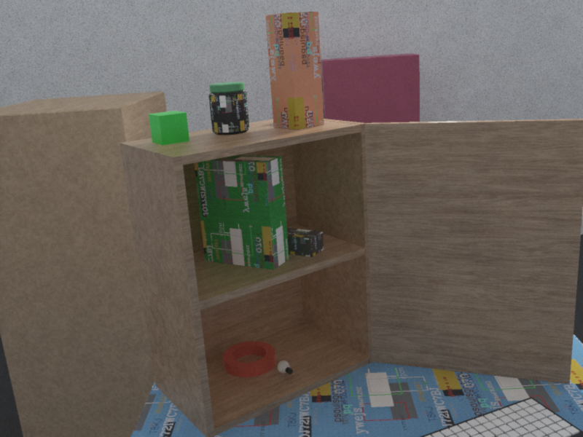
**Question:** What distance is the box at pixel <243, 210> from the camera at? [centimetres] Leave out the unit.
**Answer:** 115.8

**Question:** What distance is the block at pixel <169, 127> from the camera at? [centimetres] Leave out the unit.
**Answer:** 109.0

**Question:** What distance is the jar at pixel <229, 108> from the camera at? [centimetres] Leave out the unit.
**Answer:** 113.8

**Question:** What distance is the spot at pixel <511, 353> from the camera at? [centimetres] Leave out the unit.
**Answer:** 121.9

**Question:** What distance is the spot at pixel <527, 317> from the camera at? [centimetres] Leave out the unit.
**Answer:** 118.7

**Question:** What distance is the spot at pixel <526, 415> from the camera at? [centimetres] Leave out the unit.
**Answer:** 108.9

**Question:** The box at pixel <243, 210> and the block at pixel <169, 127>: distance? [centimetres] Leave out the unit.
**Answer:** 20.7

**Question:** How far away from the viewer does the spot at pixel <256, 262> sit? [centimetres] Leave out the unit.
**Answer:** 117.9

